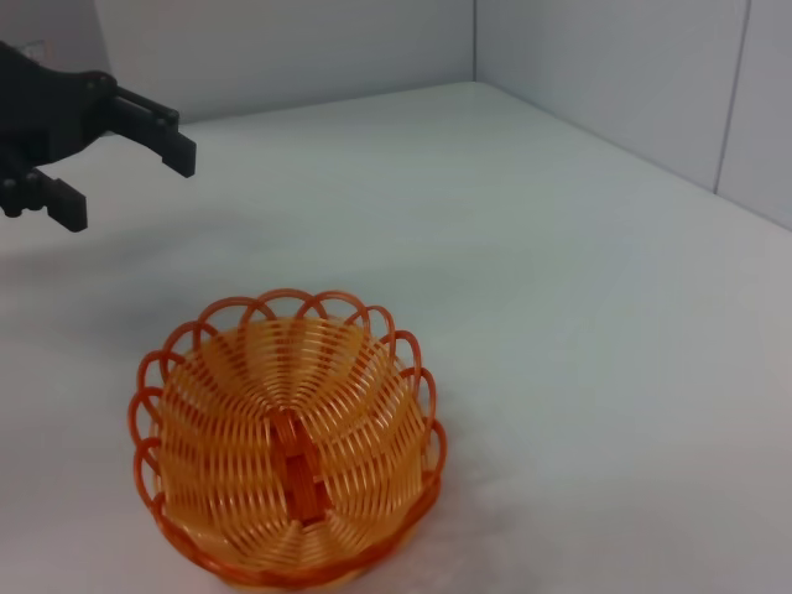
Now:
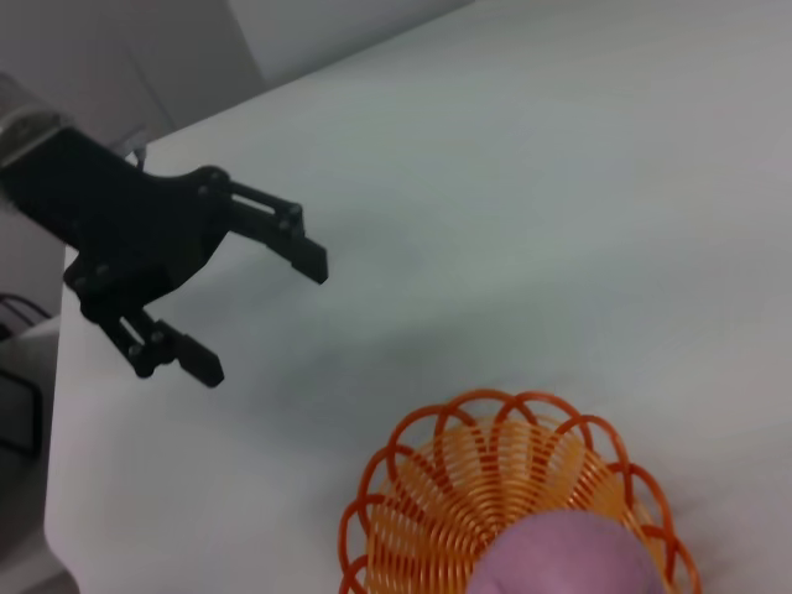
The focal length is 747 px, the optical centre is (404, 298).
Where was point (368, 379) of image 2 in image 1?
[184, 319]
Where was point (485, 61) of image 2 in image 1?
[330, 142]
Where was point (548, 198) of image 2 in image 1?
[366, 222]
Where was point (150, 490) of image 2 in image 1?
out of view
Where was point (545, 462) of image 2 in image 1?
[331, 351]
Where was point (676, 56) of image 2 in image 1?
[478, 155]
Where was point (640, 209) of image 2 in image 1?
[436, 234]
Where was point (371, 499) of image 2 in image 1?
[174, 357]
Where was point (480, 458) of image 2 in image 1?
[276, 349]
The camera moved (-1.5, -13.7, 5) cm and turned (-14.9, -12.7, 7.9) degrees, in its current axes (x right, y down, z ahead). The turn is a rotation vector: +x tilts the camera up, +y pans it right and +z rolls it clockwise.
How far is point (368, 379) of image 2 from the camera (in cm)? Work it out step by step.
Same point in image 1: (184, 319)
Lens distortion: small
Without the rotation = (184, 319) rotated by (14.9, 12.7, -7.9) degrees = (345, 143)
Parallax in y = 143 - 379 = -236 px
Pixels from centre = 143 - 298 = -155 px
Depth = (focal length * move down - pixels from centre * move ahead) / parallax = (747 * (-13.7) - (-155) * 5) / (-236) = (-10233.9 - (-775)) / (-236) = -9458.9 / (-236) = 40.1 cm
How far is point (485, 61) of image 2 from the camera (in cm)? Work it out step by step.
Same point in image 1: (330, 142)
Lens distortion: small
Without the rotation = (330, 142) rotated by (14.9, 12.7, -7.9) degrees = (460, -76)
Parallax in y = -76 - 61 = -137 px
Pixels from centre = -76 - 298 = -374 px
Depth = (focal length * move down - pixels from centre * move ahead) / parallax = (747 * (-13.7) - (-374) * 5) / (-137) = (-10233.9 - (-1870)) / (-137) = -8363.9 / (-137) = 61.1 cm
